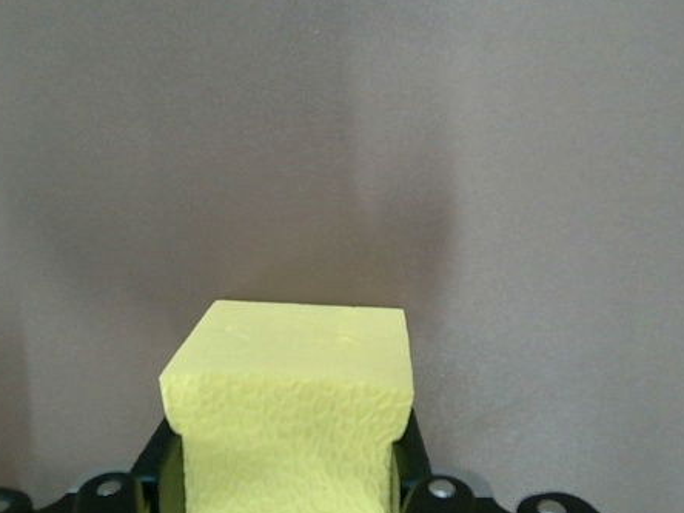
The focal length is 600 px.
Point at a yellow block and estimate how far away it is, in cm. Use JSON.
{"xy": [287, 396], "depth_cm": 13.3}
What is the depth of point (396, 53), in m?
0.184
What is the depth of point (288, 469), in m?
0.136
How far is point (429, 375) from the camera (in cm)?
19.6
